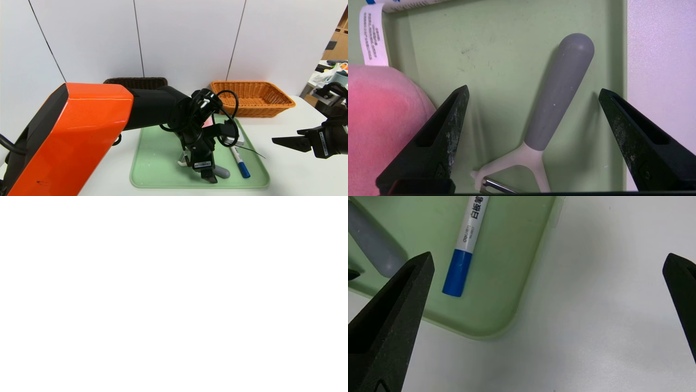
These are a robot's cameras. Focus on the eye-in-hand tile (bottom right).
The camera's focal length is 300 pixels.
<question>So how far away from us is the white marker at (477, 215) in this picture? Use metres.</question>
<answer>0.245 metres</answer>
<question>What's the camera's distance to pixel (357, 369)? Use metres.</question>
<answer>0.069 metres</answer>
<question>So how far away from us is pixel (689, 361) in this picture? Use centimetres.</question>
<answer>23.7 centimetres</answer>
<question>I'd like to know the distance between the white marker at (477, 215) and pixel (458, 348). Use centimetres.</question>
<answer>11.4 centimetres</answer>
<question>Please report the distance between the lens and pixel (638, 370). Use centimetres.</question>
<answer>24.1 centimetres</answer>
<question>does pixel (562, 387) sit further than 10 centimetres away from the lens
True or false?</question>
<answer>true</answer>
